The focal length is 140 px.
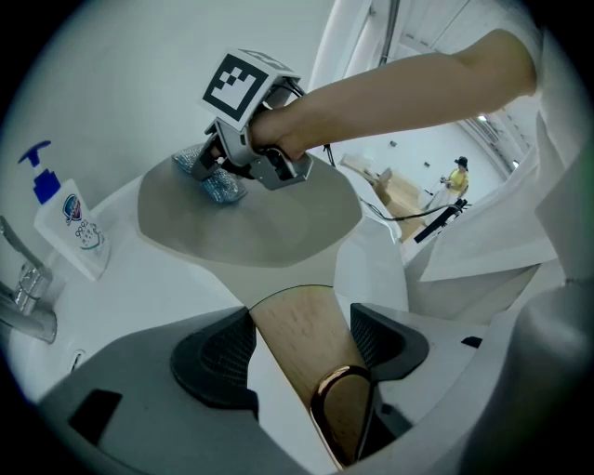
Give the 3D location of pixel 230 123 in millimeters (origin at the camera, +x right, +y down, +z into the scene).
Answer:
(-62, -105, 101)

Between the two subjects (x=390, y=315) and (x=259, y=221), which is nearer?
(x=390, y=315)

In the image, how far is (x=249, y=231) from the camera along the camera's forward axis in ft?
0.732

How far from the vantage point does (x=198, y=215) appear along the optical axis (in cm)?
19.4

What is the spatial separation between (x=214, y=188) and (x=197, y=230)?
0.076 metres

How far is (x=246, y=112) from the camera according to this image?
9.5cm

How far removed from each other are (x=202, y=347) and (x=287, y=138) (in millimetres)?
168

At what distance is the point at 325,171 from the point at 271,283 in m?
0.245

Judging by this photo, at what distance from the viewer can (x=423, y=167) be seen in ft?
10.208

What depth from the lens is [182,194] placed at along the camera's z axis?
0.179 meters

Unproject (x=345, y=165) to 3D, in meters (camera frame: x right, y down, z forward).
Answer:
(0.566, -0.846, 1.499)

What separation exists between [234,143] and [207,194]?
0.139m

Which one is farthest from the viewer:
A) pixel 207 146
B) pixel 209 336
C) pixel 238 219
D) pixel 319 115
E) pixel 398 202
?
pixel 398 202

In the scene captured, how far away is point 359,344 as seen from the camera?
68mm

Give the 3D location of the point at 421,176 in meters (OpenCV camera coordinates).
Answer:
(3.821, -1.901, 3.248)

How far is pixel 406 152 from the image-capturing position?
10.028 ft

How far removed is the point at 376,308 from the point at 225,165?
21.8 centimetres

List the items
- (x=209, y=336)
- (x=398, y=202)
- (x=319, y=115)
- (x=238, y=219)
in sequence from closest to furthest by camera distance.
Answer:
(x=209, y=336) < (x=319, y=115) < (x=238, y=219) < (x=398, y=202)

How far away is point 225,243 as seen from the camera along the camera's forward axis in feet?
0.638

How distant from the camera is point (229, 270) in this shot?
84 mm

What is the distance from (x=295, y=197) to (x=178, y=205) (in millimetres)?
206

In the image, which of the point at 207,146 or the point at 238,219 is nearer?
the point at 207,146
